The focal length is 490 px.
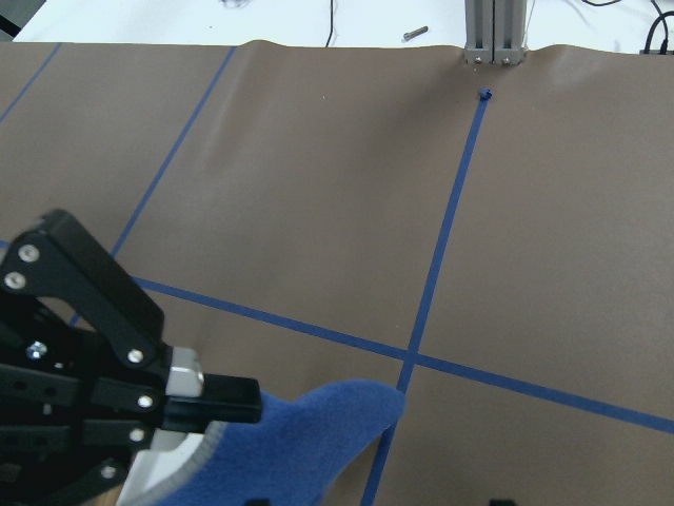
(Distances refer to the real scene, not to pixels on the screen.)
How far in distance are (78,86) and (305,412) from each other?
81.8 cm

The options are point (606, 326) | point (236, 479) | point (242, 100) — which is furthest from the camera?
point (242, 100)

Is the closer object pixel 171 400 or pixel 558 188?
pixel 171 400

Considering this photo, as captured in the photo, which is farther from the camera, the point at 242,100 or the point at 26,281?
the point at 242,100

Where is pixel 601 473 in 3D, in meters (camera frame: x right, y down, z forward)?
(0.202, 0.171, 0.373)

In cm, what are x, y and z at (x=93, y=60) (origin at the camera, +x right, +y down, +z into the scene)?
(-43.4, -33.8, 86.0)

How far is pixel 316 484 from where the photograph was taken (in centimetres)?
26.3

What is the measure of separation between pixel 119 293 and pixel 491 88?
0.532m

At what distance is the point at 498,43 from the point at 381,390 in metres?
0.428

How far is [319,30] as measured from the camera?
2.963 feet

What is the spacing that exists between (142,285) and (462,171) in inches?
15.66

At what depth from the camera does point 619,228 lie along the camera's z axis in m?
0.461

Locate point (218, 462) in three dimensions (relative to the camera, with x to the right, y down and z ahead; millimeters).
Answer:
(-50, 89, 205)

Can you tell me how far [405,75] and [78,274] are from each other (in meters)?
0.559

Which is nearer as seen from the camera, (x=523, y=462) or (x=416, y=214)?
(x=523, y=462)

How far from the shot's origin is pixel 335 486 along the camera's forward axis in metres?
0.420

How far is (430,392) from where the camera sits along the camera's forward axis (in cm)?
43.6

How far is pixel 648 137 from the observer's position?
497 millimetres

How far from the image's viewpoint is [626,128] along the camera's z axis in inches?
20.03

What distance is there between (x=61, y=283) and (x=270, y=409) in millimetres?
106

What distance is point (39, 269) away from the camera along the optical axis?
155mm

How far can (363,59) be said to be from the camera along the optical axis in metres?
0.669

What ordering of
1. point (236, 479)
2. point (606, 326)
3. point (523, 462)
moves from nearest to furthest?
point (236, 479) < point (523, 462) < point (606, 326)
